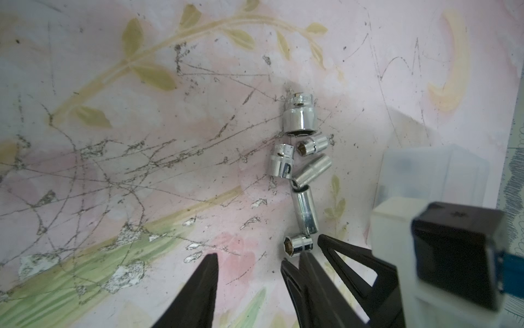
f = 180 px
How big is the gap between the gripper tips and the storage box at pixel (425,170)? Roughly is fine. Tell me briefly.
Roughly 0.22 m.

